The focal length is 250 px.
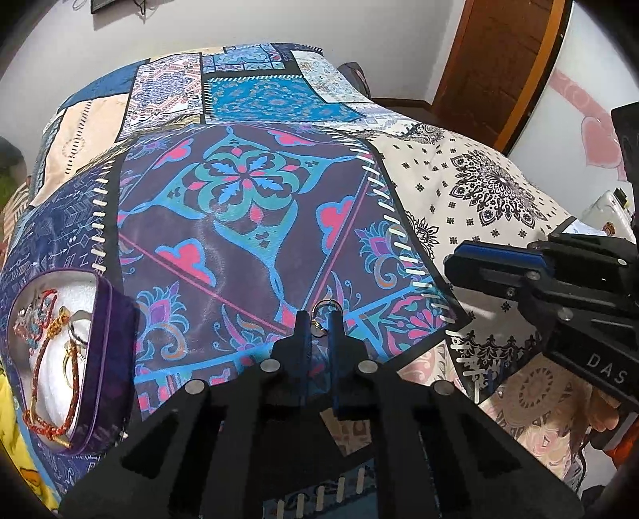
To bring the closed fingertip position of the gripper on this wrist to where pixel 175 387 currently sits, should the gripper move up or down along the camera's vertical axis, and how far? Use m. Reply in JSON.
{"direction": "down", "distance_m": 0.027}

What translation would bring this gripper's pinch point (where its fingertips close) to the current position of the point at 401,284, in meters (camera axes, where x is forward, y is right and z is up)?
(0.019, 0.052, 0.017)

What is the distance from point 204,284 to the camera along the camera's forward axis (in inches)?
4.62

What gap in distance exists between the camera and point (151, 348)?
3.78 inches

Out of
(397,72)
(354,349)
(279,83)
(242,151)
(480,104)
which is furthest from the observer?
(397,72)

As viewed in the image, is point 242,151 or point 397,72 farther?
point 397,72

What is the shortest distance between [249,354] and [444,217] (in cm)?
17.0

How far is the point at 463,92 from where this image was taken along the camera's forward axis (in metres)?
1.28

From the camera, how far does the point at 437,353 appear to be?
0.394 feet

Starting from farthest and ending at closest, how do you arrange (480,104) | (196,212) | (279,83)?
(480,104) > (279,83) > (196,212)

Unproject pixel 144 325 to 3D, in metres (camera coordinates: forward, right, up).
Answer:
(0.101, -0.093, -0.036)

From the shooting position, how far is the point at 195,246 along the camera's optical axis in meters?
0.12

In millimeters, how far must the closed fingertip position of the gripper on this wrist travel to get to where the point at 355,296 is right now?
25

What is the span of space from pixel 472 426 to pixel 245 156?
0.619 feet

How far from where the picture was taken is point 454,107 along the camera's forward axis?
1.42 m

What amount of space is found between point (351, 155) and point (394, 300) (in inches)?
4.28

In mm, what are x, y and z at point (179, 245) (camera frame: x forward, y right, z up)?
(120, -79, 6)

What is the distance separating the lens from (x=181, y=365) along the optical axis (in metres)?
0.10

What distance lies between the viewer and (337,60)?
3.751 ft

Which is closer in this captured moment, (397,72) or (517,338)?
(517,338)

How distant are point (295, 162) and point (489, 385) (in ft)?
0.63

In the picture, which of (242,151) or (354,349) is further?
(242,151)

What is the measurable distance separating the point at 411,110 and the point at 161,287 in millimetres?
2146

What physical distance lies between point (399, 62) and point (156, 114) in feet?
5.64

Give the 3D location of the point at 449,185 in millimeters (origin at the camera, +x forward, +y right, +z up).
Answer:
(189, 114, 63)

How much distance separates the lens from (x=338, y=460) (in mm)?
83

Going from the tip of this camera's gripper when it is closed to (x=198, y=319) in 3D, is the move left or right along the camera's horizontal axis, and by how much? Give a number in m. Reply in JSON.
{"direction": "left", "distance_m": 0.061}
